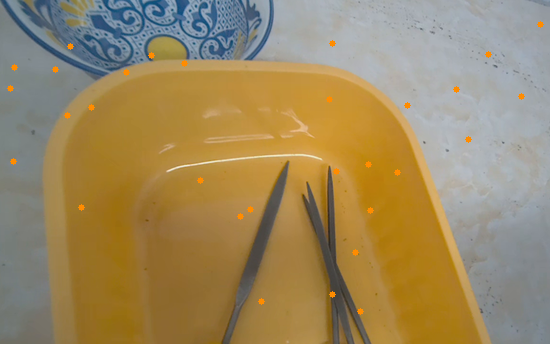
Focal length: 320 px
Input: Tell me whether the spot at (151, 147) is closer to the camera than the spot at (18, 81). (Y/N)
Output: Y.
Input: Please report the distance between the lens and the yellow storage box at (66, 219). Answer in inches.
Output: It's 4.8 inches away.
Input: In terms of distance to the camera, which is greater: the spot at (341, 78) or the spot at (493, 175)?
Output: It would be the spot at (493, 175).
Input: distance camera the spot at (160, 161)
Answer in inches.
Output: I'd say 7.6 inches.
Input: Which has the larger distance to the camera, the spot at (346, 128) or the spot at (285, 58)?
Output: The spot at (285, 58) is the farther one.
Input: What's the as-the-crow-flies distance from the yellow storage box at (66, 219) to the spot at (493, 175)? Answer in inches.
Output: ~11.9 inches
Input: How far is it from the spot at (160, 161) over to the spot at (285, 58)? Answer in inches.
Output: Roughly 4.9 inches in a straight line.
